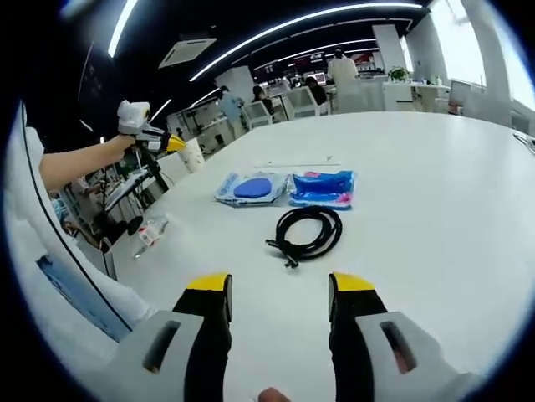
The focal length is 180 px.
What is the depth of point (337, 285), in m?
0.084
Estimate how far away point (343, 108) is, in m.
1.346
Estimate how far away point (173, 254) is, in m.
0.339
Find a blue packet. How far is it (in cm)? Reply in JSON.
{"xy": [329, 190], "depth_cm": 33.4}
